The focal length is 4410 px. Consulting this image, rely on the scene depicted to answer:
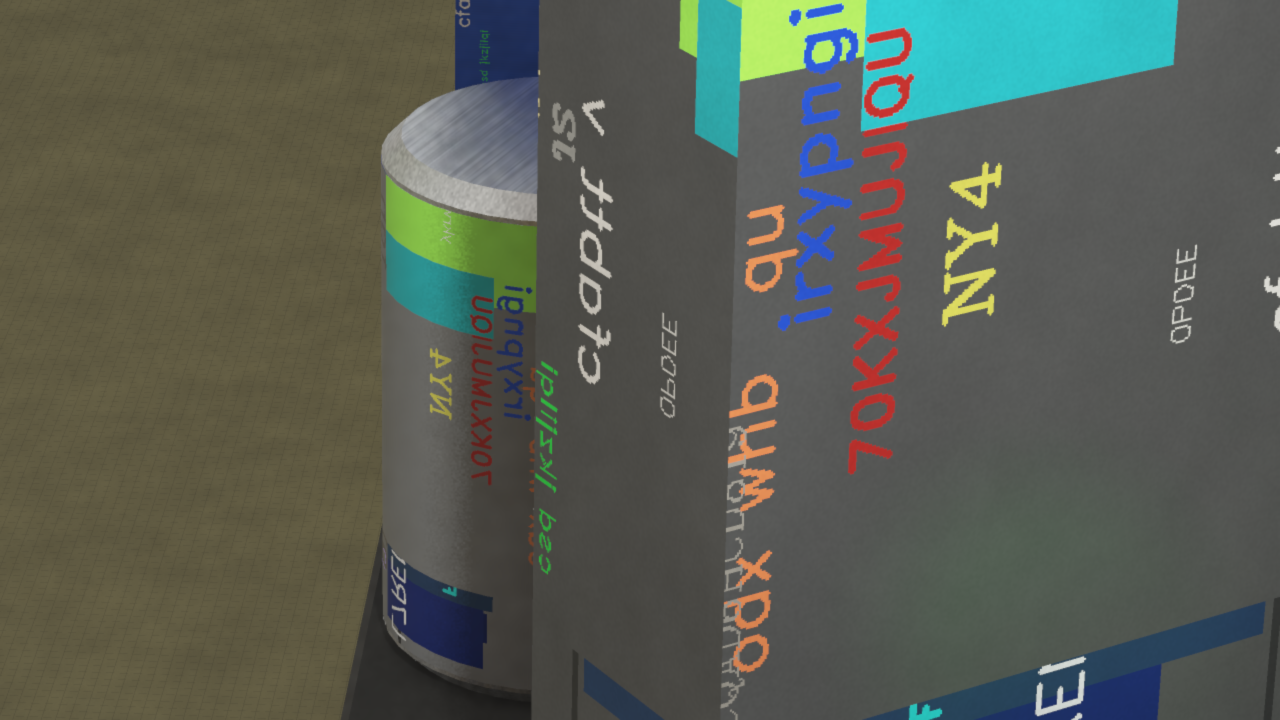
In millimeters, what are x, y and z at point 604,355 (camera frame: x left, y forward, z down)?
(6, 702, -1)

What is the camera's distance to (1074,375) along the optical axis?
0.71 meters

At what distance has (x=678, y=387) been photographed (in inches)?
26.95

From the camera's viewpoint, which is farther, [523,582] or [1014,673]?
[523,582]

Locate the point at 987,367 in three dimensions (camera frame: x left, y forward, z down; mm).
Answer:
(-55, 698, 1)

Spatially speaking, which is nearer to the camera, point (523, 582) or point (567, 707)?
point (567, 707)

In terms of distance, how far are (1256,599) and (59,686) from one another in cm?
198.1

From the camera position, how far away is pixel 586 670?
2.391 feet

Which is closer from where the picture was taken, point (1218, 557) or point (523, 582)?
point (1218, 557)

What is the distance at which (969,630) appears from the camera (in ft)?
2.35

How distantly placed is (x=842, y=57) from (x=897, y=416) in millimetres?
64

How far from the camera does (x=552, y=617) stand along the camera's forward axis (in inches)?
28.95

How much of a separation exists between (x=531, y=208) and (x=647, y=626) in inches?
6.04

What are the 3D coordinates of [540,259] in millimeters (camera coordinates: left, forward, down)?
(16, 714, -16)

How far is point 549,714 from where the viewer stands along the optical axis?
0.74 meters

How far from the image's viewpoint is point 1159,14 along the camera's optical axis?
27.22 inches

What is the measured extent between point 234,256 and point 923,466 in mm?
2622

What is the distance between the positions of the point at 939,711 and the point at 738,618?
0.05 metres

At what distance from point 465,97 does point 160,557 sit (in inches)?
77.61

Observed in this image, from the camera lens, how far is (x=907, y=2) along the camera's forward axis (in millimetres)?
663

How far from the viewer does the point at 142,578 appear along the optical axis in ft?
9.21
